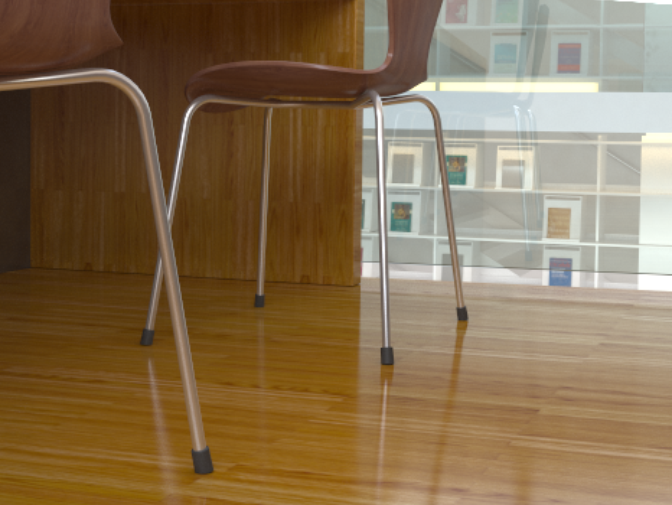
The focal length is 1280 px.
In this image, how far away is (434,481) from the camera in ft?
3.83

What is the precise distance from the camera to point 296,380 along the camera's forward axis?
1.60 m

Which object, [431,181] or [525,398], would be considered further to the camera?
[431,181]

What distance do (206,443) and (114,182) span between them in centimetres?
144

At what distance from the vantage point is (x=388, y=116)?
8.45 ft

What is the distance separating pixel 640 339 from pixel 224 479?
949mm

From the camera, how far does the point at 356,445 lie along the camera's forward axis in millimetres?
1292

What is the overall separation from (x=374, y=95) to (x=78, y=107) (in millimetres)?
1081

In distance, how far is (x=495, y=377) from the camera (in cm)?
164

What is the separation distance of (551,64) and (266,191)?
0.68 m

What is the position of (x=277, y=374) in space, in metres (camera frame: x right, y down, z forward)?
(-0.07, 0.15, 1.64)

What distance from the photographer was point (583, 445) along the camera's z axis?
1301 mm

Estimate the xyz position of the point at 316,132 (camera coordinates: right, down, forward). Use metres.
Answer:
(-0.04, -0.24, 2.49)

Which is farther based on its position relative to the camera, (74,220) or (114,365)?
(74,220)

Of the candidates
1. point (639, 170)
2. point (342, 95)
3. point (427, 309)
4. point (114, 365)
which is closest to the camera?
point (114, 365)

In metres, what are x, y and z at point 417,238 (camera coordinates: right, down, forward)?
(0.16, -0.03, 2.58)

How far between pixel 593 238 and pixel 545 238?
0.09m

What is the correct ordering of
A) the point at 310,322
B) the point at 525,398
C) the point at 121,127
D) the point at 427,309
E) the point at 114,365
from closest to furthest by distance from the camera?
1. the point at 525,398
2. the point at 114,365
3. the point at 310,322
4. the point at 427,309
5. the point at 121,127

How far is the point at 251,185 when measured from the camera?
2544 millimetres

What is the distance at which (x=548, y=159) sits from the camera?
2500mm

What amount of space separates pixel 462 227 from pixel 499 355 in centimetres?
80

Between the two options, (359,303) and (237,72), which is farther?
(359,303)

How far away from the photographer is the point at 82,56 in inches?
41.9
